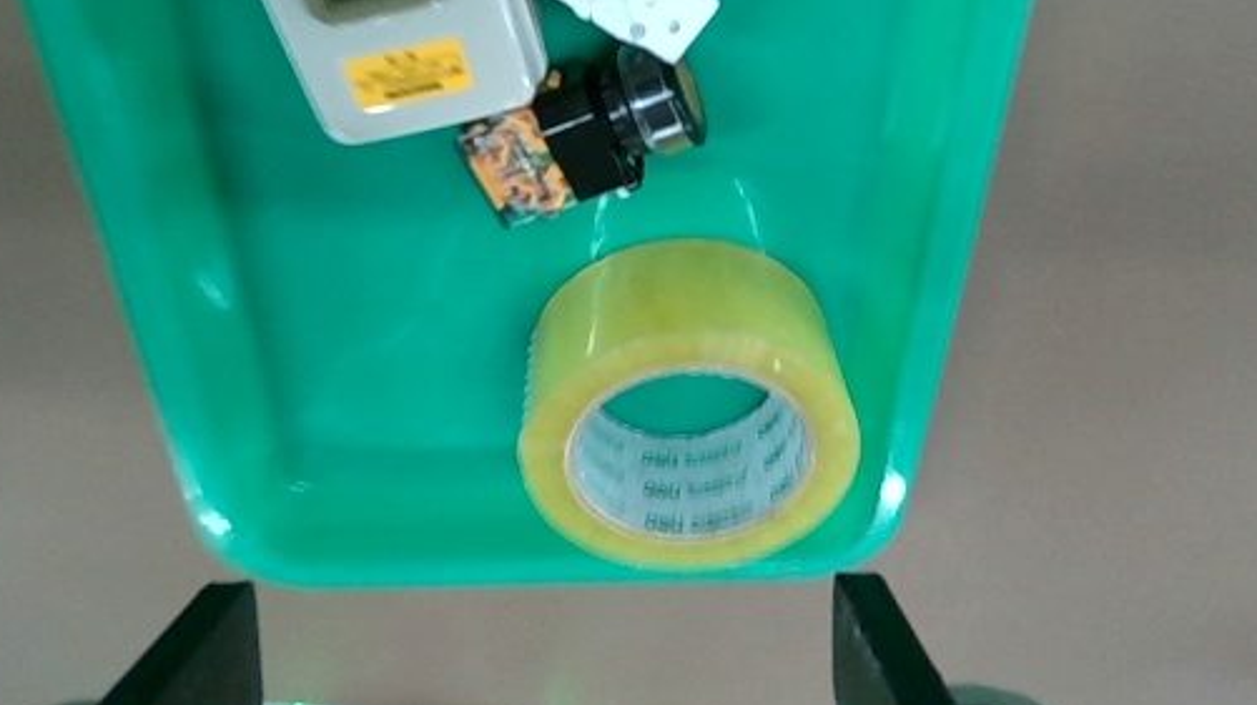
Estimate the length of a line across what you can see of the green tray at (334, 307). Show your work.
Real size ≈ 26.0 cm
Edges: (58, 101), (1004, 101)
Size in the image = 1004 - 58 = 946 px
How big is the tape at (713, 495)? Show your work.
Real size ≈ 10.2 cm
Edges: (528, 405), (851, 405)
Size in the image = 851 - 528 = 323 px
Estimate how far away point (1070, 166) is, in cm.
31.3
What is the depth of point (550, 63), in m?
0.286
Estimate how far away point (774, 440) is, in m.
0.352
